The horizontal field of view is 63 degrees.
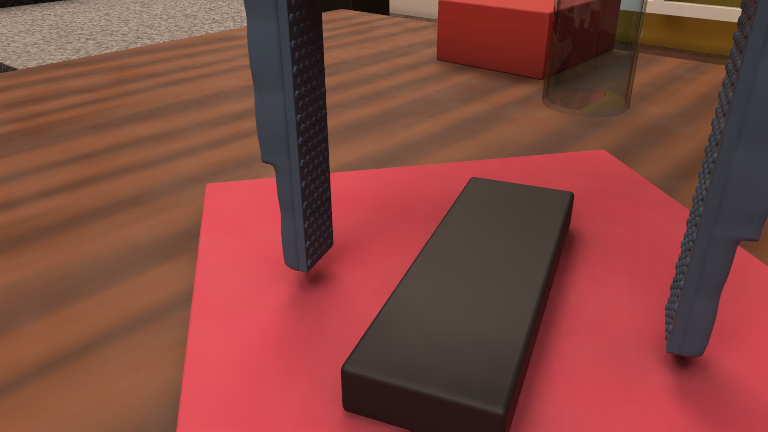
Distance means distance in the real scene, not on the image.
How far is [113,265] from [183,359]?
84 millimetres

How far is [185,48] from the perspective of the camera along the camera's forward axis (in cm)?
69.1

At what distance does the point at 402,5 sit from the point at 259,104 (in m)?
3.471

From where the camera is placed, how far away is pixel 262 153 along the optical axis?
0.736 feet

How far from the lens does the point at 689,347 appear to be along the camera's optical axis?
0.195 metres

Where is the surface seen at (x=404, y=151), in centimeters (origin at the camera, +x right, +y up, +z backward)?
(1.4, 4.3, -41.5)

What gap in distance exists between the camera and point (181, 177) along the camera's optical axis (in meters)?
0.379

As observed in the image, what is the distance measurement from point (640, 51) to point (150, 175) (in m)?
2.711

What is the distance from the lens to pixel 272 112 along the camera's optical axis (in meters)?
0.214

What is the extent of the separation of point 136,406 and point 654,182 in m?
0.303

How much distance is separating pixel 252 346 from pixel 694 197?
0.155 meters

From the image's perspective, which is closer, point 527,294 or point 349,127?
point 527,294

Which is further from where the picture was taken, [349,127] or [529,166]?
[349,127]

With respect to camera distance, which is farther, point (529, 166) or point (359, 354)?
point (529, 166)

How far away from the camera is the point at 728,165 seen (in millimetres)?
168

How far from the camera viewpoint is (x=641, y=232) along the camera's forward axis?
29.1 cm

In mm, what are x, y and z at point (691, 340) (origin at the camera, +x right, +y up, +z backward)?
(96, -39, -194)

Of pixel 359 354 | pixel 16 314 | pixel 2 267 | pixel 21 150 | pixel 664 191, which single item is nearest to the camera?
pixel 359 354

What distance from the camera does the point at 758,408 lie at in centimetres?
19.2

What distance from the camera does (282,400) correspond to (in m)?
0.196

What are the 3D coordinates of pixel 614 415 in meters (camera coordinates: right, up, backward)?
(0.070, -0.061, -0.190)

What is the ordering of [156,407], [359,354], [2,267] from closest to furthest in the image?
[359,354]
[156,407]
[2,267]

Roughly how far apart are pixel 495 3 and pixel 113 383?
48.5 cm
